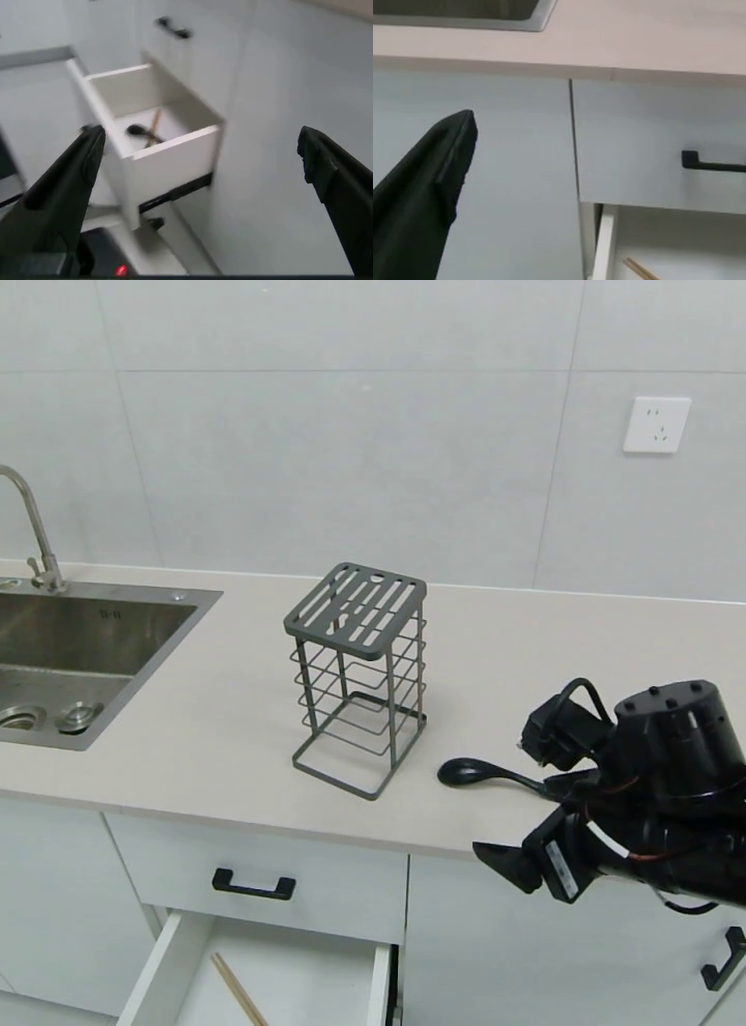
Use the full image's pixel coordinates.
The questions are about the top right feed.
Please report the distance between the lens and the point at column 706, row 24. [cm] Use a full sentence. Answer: From where the picture was taken, the point at column 706, row 24 is about 50.9 centimeters away.
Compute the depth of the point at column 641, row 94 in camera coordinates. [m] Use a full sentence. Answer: The range from the camera to the point at column 641, row 94 is 0.475 meters.
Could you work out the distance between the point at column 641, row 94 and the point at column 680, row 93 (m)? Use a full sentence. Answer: The distance separating the point at column 641, row 94 and the point at column 680, row 93 is roughly 0.042 meters.
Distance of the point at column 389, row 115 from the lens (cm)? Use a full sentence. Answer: Relative to the camera, the point at column 389, row 115 sits at a depth of 56.3 centimeters.
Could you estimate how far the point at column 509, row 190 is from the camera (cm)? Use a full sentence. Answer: In this image, the depth of the point at column 509, row 190 is roughly 61.3 centimeters.
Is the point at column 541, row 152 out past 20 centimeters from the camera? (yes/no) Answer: Yes.
